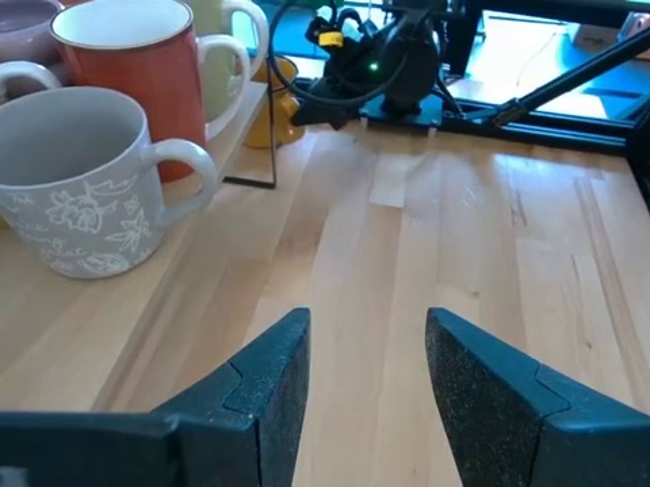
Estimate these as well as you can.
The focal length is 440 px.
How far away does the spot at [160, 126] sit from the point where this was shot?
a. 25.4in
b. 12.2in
b. 12.2in
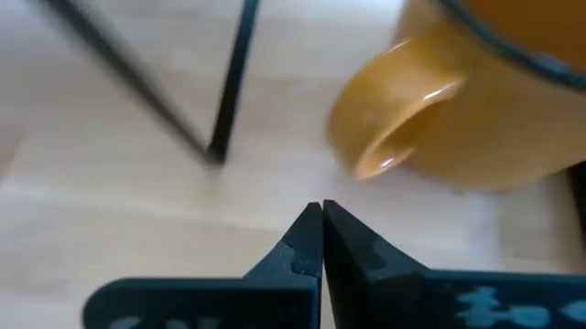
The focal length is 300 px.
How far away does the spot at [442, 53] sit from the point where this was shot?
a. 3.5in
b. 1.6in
a. 3.5in
